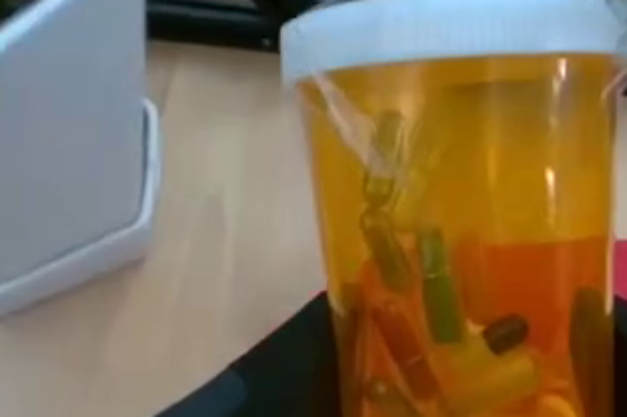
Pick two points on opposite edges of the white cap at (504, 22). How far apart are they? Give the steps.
Real size ≈ 4.4 cm
Edges: (282, 43), (625, 11)
Size in the image = √((625 − 282)² + (43 − 11)²) = 344 px
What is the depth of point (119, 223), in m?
0.269
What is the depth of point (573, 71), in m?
0.075
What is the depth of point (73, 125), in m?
0.207
